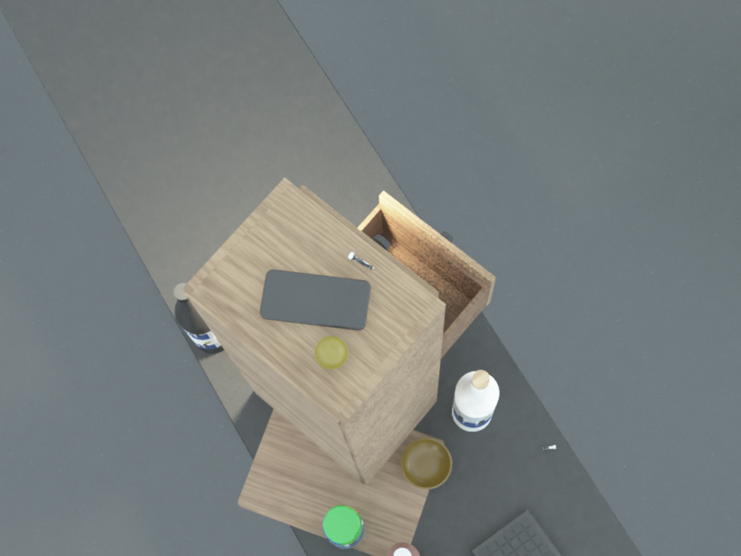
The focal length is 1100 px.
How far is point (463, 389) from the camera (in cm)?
188.4
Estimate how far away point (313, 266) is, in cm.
147.0
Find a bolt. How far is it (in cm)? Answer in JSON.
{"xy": [358, 260], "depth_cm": 146.2}
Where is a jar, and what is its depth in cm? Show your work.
Pixel: (343, 526)
Edge pixels: (328, 511), (359, 542)
Size in pixels = sqrt((359 - 328)^2 + (542 - 511)^2) = 44 px
Actual size ≈ 7.8 cm
Distance = focal length * actual size / size in pixels = 1100 * 7.8 / 44 = 195.0 cm
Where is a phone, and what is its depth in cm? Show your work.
Pixel: (315, 300)
Edge pixels: (262, 293), (367, 306)
Size in pixels = sqrt((367 - 262)^2 + (306 - 293)^2) = 106 px
Actual size ≈ 14.0 cm
Distance = focal length * actual size / size in pixels = 1100 * 14.0 / 106 = 145.3 cm
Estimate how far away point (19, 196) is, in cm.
324.6
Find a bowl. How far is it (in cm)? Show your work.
Pixel: (426, 463)
Edge pixels: (426, 438), (426, 489)
Size in pixels = 489 - 438 = 51 px
Actual size ≈ 9.4 cm
Distance = focal length * actual size / size in pixels = 1100 * 9.4 / 51 = 202.7 cm
